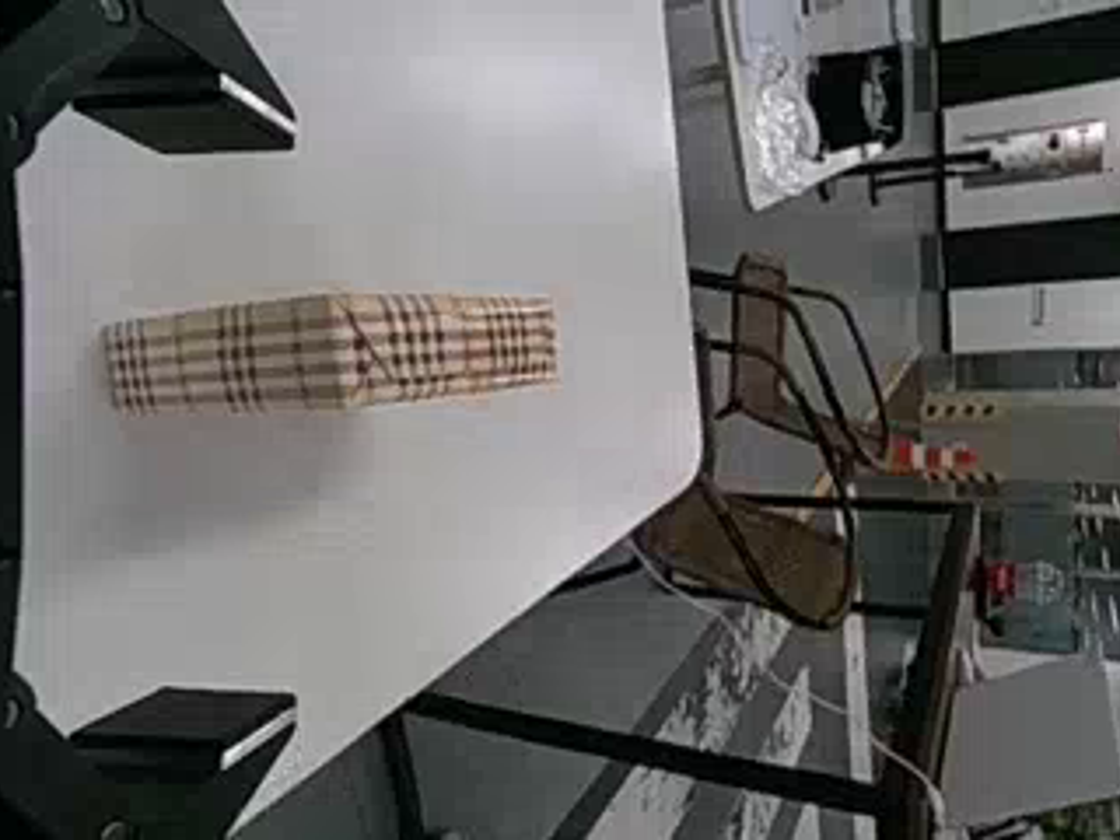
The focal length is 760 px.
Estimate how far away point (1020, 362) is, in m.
9.556
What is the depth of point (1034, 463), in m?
7.462
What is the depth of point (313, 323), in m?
0.197
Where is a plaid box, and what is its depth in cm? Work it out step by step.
Position in the image: (344, 355)
Edge pixels: (327, 294), (331, 406)
Size in pixels = √((331 − 327)² + (406 − 294)²) = 112 px
Real size ≈ 2.9 cm
Depth = focal length × real size / size in pixels = 760 × 2.9 / 112 = 19.7 cm
